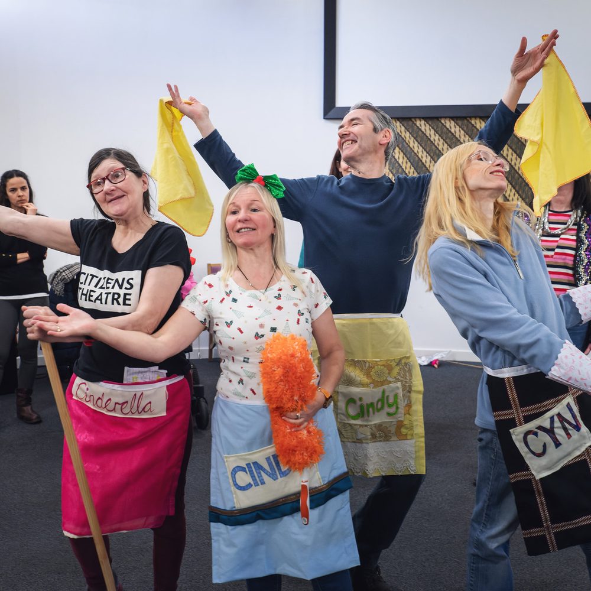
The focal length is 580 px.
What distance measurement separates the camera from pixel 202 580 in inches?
83.1

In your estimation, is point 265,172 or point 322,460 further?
point 265,172

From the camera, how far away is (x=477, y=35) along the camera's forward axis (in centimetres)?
543

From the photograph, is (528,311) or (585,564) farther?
(585,564)

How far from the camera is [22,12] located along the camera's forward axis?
5469 millimetres

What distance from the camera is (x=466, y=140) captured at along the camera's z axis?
5418 millimetres

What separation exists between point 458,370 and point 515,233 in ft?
13.0

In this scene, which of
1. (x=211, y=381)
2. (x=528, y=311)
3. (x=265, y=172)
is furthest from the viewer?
(x=265, y=172)

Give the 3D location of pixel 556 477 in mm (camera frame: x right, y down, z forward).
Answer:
(643, 449, 1434)

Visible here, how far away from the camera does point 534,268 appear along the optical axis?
5.15 ft

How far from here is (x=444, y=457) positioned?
3287mm

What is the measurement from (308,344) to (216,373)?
12.3ft

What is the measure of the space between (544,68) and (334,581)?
69.3 inches

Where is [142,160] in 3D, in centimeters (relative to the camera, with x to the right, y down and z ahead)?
(-153, -134, 579)

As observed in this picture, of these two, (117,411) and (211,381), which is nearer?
(117,411)

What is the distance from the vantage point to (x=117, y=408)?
67.6 inches

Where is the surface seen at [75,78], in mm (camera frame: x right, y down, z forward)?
(-2126, -2097, 5617)

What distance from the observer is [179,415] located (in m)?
1.77

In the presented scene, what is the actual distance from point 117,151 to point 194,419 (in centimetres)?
245

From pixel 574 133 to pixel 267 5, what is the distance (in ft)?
14.5

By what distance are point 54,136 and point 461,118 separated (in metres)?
3.91

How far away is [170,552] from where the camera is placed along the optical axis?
1788mm

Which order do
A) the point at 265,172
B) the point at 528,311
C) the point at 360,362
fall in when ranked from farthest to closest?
the point at 265,172 > the point at 360,362 > the point at 528,311
